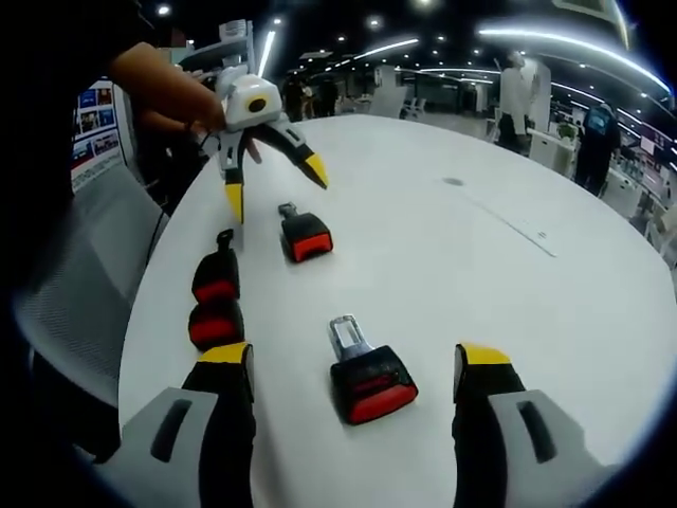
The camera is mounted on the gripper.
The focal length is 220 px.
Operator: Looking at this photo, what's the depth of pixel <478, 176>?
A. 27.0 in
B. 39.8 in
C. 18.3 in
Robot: C
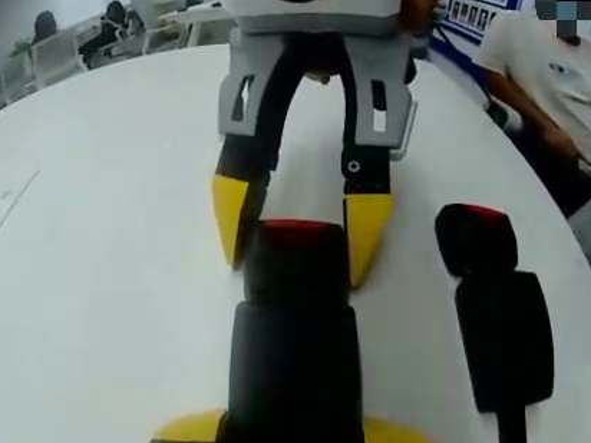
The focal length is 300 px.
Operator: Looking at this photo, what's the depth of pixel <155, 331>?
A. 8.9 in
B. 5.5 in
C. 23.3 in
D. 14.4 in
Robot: B
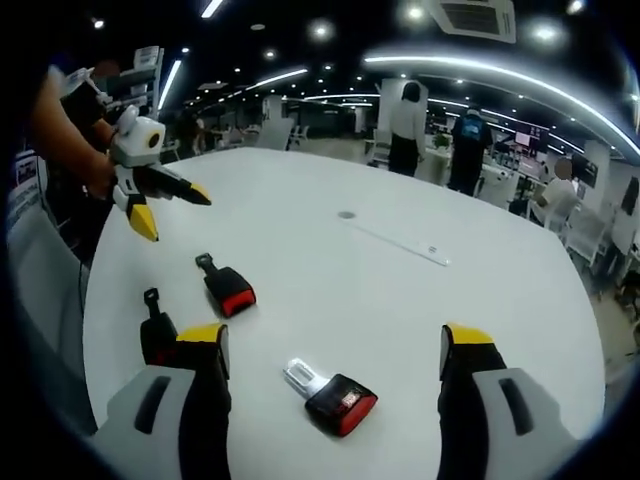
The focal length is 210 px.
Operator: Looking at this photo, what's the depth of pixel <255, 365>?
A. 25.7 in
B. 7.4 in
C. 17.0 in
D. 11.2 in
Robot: B
